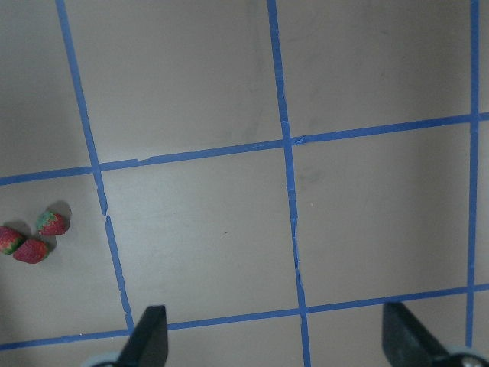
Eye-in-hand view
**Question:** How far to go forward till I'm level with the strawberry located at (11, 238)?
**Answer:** 0.280 m

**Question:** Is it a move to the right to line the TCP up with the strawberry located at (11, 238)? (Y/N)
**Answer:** N

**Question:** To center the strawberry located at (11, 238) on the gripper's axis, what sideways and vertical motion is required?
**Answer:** left by 0.312 m and down by 0.040 m

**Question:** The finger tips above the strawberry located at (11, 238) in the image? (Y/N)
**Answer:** N

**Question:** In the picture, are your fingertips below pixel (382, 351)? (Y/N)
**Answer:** N

